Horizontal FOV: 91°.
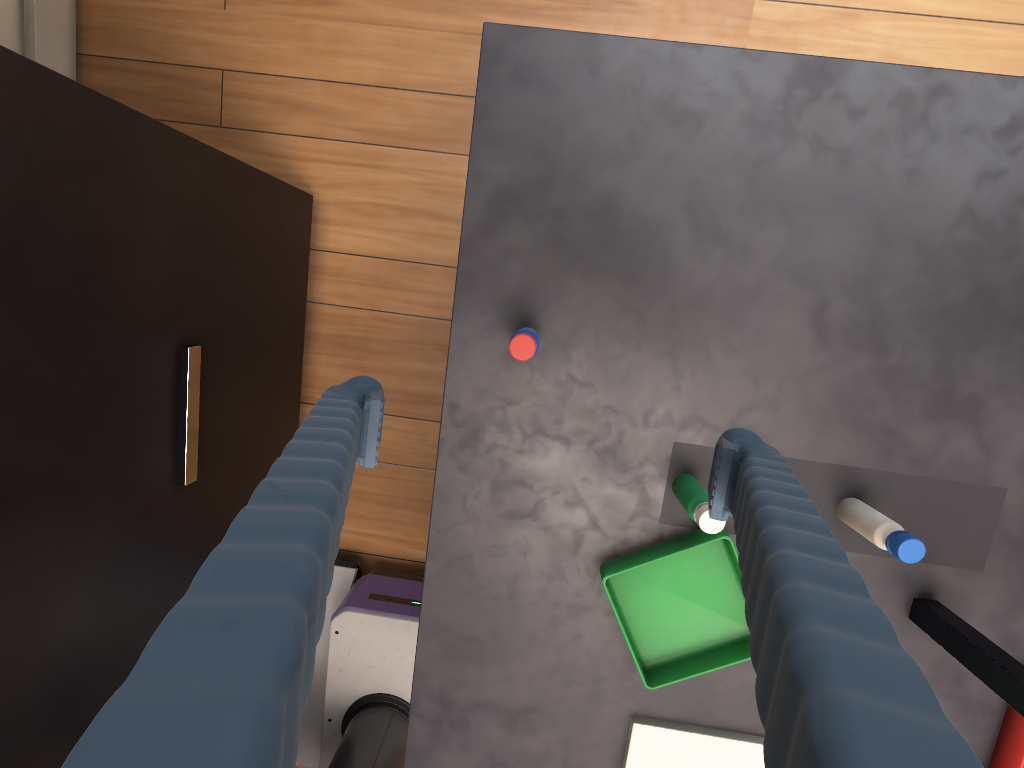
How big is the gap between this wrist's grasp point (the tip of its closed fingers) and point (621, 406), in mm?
213

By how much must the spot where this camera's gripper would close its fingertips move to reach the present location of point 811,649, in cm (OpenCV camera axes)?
(3.7, 1.7, -20.6)

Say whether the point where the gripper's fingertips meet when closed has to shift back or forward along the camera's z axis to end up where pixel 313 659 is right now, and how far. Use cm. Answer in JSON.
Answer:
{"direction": "back", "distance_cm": 19.6}

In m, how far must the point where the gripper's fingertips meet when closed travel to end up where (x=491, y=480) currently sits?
0.228

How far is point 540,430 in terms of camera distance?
50.4 centimetres

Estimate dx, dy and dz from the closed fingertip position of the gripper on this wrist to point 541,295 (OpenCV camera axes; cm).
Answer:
(0.9, -11.8, 18.4)

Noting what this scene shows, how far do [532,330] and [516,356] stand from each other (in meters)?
0.058

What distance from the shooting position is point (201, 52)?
120.3cm

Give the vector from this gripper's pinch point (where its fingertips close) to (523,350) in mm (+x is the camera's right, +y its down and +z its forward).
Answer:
(-10, -60, 106)

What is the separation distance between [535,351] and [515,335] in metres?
0.021

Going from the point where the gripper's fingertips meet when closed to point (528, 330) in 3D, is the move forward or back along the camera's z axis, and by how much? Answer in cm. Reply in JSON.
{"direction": "forward", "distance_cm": 13.2}

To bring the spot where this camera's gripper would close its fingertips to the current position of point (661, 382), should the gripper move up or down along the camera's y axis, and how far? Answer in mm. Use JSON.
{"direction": "up", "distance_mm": 35}

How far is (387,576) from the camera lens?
1293mm

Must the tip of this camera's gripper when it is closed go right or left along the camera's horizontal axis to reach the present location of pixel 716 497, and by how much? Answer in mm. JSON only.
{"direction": "right", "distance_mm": 84}

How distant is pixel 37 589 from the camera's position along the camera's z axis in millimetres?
642

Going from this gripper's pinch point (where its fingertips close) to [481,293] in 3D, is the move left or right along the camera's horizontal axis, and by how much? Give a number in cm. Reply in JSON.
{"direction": "left", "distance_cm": 4.9}

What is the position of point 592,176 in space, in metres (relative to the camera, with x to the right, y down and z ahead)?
(0.074, -0.191, 0.465)

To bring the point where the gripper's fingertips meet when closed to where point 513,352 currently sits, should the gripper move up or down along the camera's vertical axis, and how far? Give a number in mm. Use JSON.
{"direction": "up", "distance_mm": 59}

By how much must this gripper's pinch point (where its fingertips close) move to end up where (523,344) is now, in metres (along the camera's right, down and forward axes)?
(-0.010, -0.065, 0.105)
